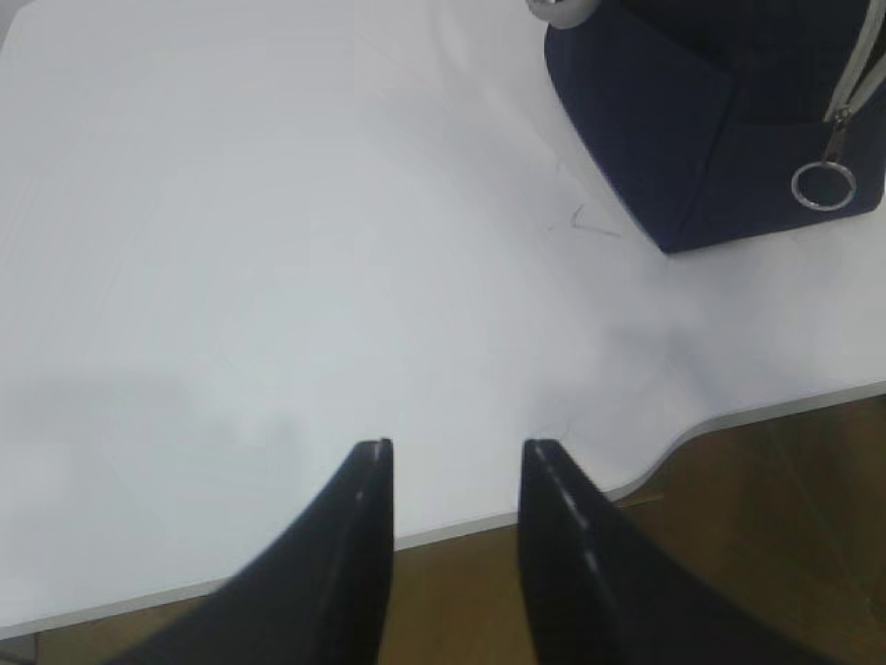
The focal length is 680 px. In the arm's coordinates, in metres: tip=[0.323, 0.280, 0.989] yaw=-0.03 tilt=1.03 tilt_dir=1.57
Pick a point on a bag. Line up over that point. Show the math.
Bag: at (773, 104)
Where the gripper would land: below the picture
Offset right in the picture ≈ 0.166 m
Offset up in the picture ≈ 0.267 m
Picture right, in the arm's axes = (cos(yaw), sin(yaw)) = (cos(-0.03), sin(-0.03)) = (1.000, -0.030)
Picture up, in the arm's axes = (-sin(yaw), cos(yaw)) = (0.030, 1.000)
Move = offset right × picture right + offset up × picture up = 0.166 × (1.000, -0.030) + 0.267 × (0.030, 1.000) = (0.174, 0.262) m
Target = tip + move = (0.323, 0.280) + (0.174, 0.262) = (0.497, 0.542) m
Length of the move = √(0.174² + 0.262²) = 0.315 m
Lined up before moving (within 0.02 m)? 0.315 ≥ 0.02, so no
